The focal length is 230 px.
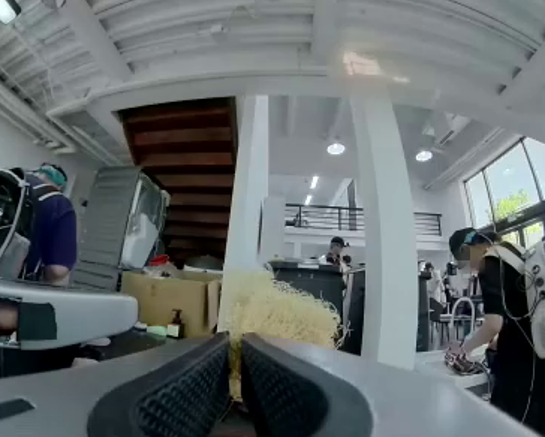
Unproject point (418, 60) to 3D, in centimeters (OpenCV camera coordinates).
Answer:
(136.8, -141.2, 168.3)

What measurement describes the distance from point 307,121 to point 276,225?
1775mm

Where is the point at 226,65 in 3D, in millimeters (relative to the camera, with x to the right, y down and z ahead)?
(-360, -1346, 1728)

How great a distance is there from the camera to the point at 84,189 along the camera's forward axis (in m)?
2.864

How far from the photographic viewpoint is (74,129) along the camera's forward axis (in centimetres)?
209.0

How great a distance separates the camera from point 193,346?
8.7 cm

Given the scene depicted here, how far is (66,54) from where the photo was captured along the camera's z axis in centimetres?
141.8

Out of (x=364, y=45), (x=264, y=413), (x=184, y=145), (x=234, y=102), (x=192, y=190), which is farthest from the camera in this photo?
(x=192, y=190)

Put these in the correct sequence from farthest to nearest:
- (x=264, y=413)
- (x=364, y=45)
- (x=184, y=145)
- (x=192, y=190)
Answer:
(x=192, y=190)
(x=184, y=145)
(x=364, y=45)
(x=264, y=413)

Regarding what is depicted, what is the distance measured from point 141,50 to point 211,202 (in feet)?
6.538

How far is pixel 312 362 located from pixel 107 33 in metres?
2.563

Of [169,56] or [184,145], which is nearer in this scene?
[169,56]

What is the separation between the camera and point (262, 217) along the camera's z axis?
284.8cm

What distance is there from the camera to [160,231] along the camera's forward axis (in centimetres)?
209.0

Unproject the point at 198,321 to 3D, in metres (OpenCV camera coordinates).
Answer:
(-0.392, 0.563, 1.117)

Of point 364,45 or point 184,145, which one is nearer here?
point 364,45

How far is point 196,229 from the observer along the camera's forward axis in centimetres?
337.9

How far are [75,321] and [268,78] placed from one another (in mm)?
2061

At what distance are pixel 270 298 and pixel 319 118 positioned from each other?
365.6cm

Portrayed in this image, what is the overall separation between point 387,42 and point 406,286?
1.910 m

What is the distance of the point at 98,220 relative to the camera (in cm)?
158.9

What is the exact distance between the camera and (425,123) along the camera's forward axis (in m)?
3.151
